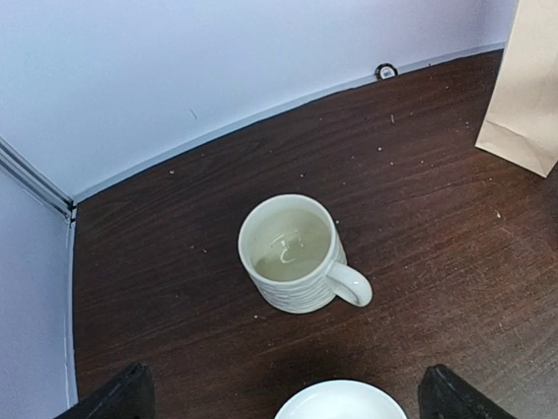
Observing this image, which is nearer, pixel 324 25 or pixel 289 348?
pixel 289 348

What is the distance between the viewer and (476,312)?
0.962ft

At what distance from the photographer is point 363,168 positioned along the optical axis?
418 mm

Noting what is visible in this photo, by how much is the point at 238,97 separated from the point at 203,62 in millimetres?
85

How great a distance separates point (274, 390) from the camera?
30.5 centimetres

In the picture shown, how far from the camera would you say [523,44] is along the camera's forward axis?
0.242 meters

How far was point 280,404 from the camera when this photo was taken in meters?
0.295

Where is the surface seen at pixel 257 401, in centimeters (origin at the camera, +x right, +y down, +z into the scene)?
(-2.2, 19.7, 30.2)

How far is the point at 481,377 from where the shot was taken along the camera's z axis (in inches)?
10.17

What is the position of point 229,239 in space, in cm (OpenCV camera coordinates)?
(-6.2, 3.7, 41.1)

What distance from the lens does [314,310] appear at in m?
0.333

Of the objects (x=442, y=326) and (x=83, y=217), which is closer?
(x=442, y=326)

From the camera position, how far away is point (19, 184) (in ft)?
1.454

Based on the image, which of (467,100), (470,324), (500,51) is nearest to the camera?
(470,324)

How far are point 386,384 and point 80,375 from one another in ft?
1.266

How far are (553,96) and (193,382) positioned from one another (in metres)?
0.506

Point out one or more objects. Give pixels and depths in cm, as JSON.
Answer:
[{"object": "cream ribbed mug", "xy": [290, 255], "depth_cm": 36.1}, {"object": "white bowl", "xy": [339, 418], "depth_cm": 26.3}]

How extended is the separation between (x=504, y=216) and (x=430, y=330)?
169 millimetres
